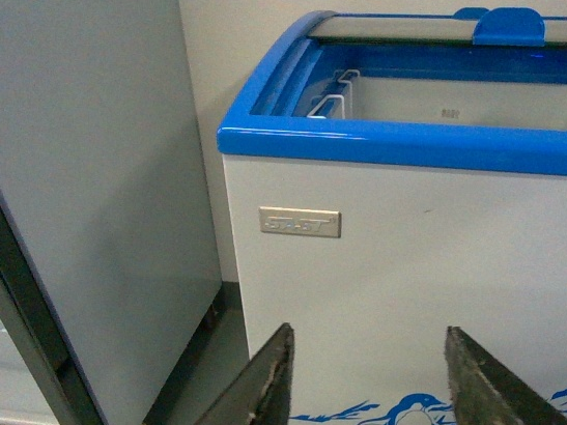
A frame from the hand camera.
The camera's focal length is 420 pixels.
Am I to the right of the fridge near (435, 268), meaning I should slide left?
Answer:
No.
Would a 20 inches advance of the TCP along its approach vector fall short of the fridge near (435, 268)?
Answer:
No.
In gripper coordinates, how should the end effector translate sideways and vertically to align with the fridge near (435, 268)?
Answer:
3.2 inches to the right, 4.8 inches down.
